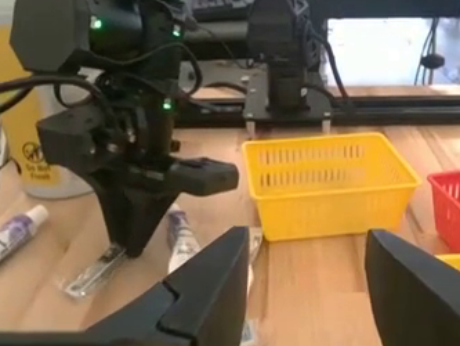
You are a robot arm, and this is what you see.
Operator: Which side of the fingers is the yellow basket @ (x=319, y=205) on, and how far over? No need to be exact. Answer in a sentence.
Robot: The left-right offset of the yellow basket @ (x=319, y=205) with respect to the end effector is 0.03 metres right.
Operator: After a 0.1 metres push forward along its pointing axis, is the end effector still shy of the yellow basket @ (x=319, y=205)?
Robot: yep
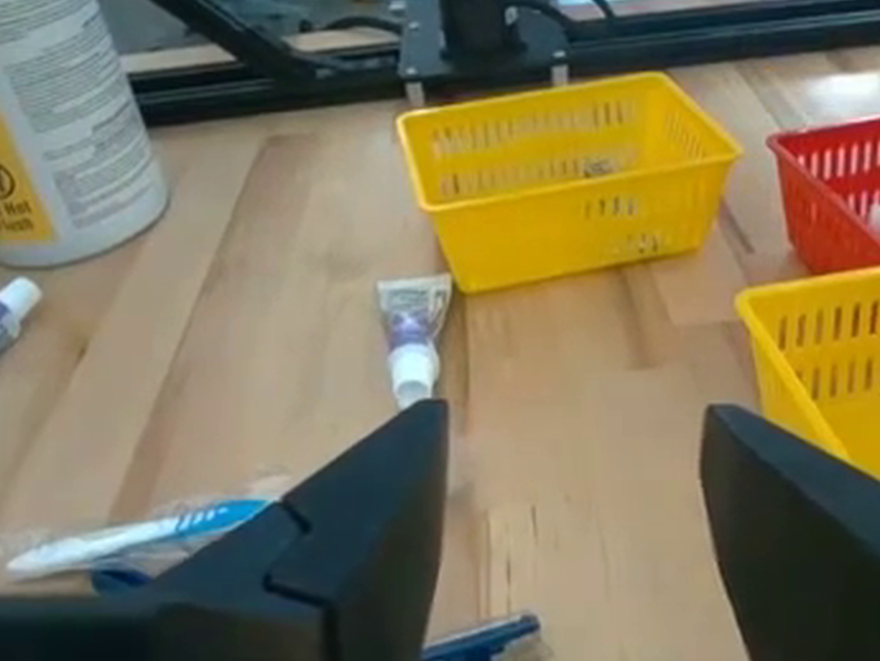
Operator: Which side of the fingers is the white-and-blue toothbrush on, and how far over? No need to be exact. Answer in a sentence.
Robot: The left-right offset of the white-and-blue toothbrush with respect to the end effector is 0.16 metres left.
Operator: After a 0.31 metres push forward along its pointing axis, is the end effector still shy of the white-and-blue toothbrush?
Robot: nope
